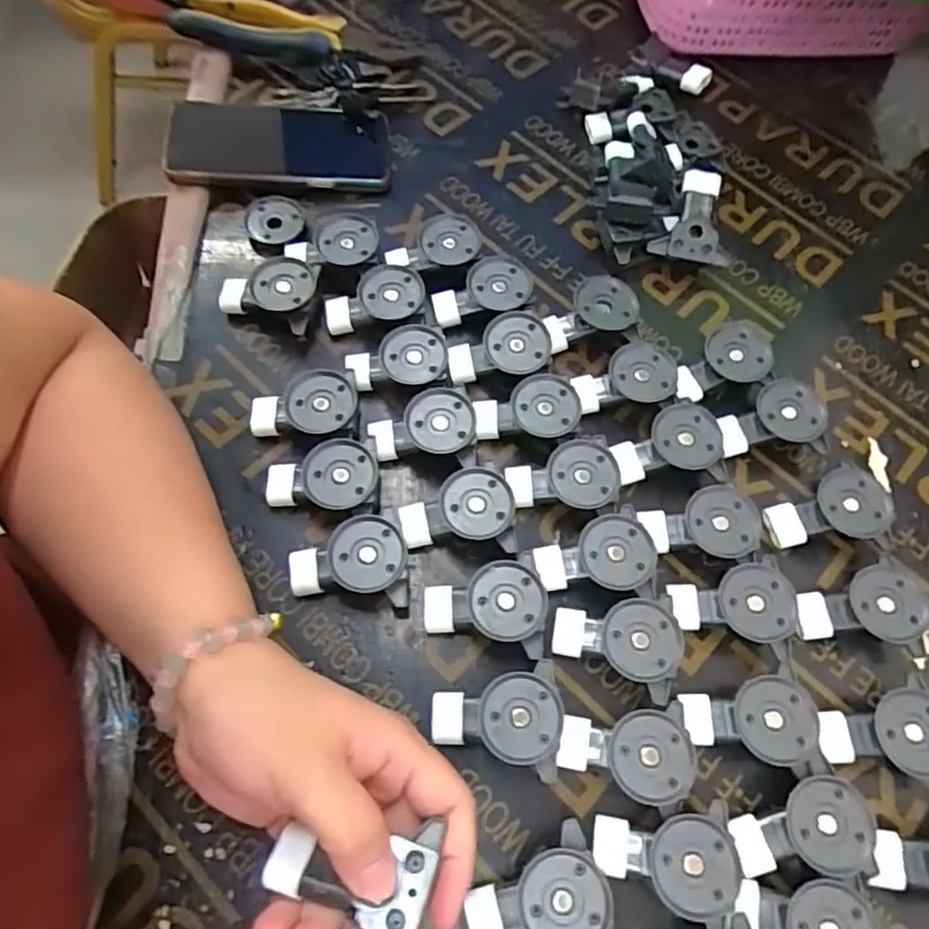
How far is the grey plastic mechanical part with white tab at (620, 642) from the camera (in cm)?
36.5
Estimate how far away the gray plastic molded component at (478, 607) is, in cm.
37.1
